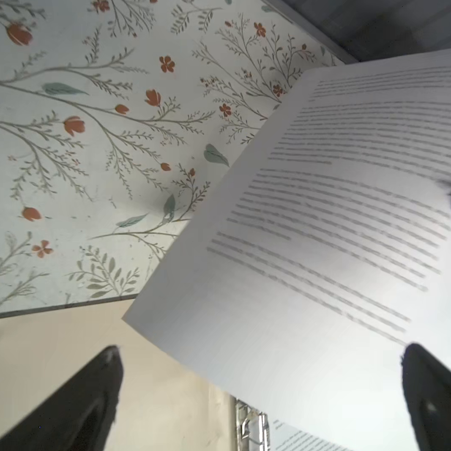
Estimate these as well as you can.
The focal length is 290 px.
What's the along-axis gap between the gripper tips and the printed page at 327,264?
7.3cm

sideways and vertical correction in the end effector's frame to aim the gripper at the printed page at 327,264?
4.1cm right and 2.1cm down

